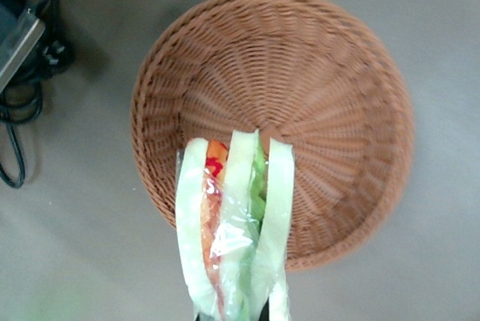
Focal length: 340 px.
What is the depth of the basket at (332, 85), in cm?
34.1
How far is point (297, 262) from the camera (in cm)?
38.6
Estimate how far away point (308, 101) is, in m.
0.366
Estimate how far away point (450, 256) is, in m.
0.414
